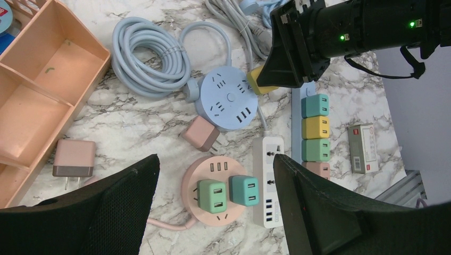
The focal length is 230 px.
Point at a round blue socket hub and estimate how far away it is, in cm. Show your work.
Position in the image: (226, 103)
Edges: (210, 71), (240, 128)
Span in the image = √((240 − 210)² + (128 − 71)²) = 64 px
Real span ≈ 10.5 cm
Distance = focal length × real span ÷ span in the image = 230 × 10.5 ÷ 64 = 37.7 cm
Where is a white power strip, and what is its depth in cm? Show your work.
Position in the image: (268, 145)
Edges: (268, 136), (268, 228)
Span in the image = 228 − 136 = 92 px
Real span ≈ 15.7 cm
Distance = focal length × real span ÷ span in the image = 230 × 15.7 ÷ 92 = 39.2 cm
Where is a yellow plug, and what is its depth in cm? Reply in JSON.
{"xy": [260, 90], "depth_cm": 37.1}
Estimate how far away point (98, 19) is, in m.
0.327
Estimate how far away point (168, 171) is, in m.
0.352
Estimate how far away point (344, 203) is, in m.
0.070
